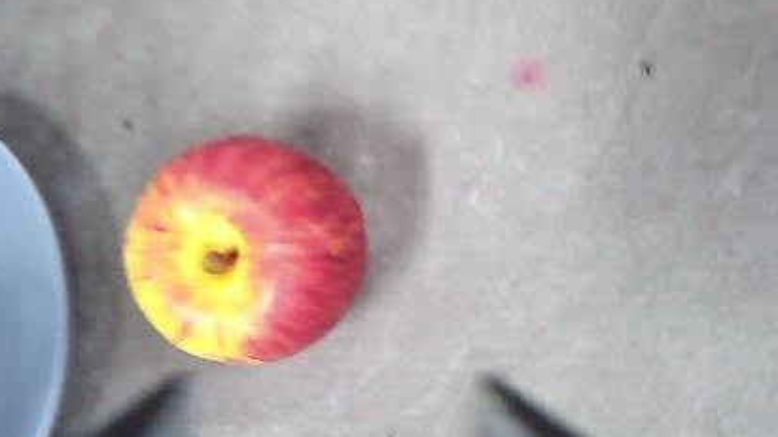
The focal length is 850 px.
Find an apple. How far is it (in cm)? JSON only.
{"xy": [248, 248], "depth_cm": 25.1}
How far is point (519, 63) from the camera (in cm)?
29.2
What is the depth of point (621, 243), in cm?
27.2
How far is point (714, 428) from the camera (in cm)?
25.6
